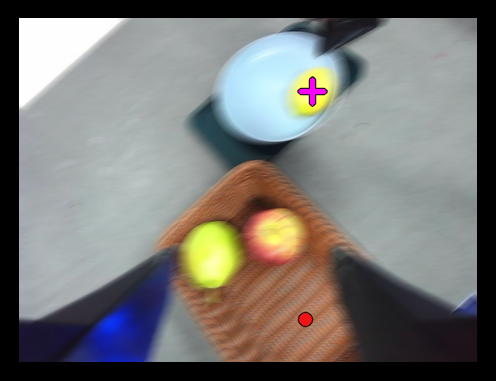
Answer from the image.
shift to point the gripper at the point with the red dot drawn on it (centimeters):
right: 6.7, down: 23.1
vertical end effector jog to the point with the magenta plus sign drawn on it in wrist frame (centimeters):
up: 4.0
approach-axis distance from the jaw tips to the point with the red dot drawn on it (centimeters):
22.1
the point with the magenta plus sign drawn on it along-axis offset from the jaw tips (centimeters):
39.2
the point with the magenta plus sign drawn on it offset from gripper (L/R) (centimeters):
right: 8.9
